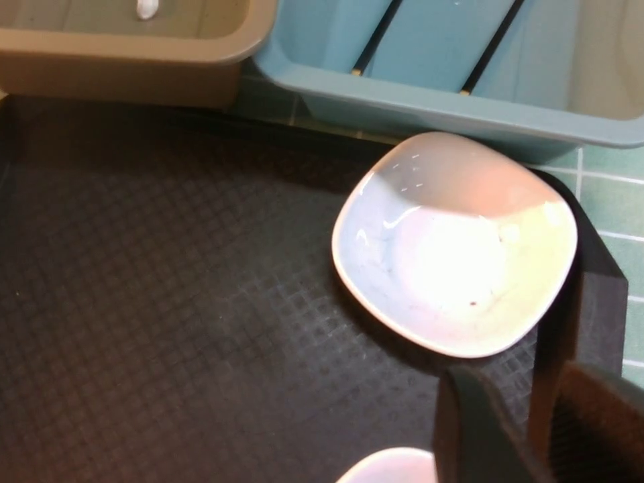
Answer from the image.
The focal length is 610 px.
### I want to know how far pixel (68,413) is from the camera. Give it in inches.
13.9

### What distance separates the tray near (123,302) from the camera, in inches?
14.8

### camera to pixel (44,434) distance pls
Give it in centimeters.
35.0

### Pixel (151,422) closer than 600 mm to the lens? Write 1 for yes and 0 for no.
1

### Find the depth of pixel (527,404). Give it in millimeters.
347

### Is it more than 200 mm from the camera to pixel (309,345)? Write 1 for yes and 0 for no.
1

